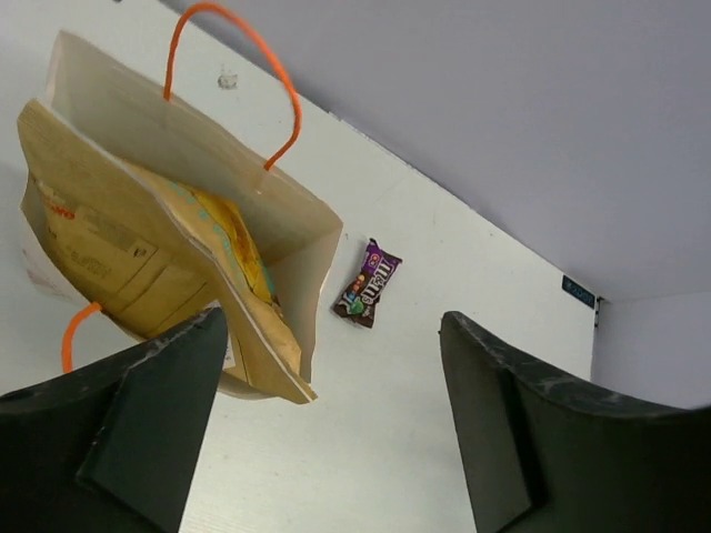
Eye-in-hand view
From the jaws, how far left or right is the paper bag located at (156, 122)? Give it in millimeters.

left 129

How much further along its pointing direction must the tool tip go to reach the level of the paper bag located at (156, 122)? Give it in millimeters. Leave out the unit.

187

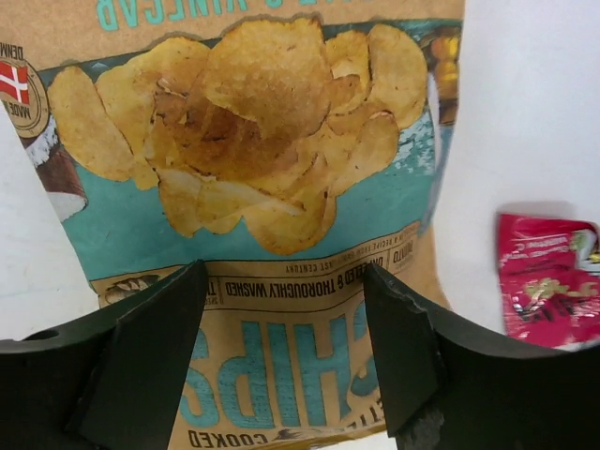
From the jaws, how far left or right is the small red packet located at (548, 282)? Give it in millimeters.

right 168

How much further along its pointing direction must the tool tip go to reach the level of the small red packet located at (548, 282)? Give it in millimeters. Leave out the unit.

43

